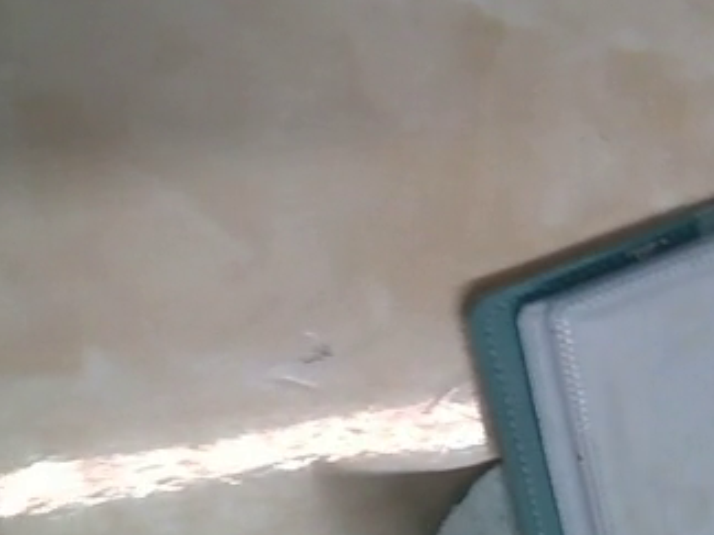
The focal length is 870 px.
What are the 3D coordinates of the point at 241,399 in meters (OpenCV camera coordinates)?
(-0.024, 0.027, 0.177)

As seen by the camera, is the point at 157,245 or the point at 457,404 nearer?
the point at 157,245

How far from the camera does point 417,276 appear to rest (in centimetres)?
18.2

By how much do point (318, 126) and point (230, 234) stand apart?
2.7cm

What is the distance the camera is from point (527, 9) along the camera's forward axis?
6.94 inches

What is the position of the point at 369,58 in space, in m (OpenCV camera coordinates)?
(0.002, -0.040, 0.169)

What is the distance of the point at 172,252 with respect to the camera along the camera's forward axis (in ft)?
0.55

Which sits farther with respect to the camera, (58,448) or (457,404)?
(457,404)

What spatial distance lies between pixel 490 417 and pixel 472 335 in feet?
0.07

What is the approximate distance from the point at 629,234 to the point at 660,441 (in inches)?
1.88

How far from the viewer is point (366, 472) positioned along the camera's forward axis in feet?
0.62

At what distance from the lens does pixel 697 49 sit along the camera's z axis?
0.19 meters

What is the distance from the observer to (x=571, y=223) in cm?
19.0

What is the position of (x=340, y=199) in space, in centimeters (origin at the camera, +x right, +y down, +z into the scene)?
(-0.3, -1.4, 17.4)

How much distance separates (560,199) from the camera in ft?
0.62

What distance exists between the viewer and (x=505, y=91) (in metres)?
0.18

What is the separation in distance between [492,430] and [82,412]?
8.9 centimetres

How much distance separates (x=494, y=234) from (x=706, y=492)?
0.08 m

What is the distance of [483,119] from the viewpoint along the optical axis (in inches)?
7.04

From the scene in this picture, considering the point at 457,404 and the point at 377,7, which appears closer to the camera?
the point at 377,7

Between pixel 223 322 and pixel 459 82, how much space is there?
6.7cm
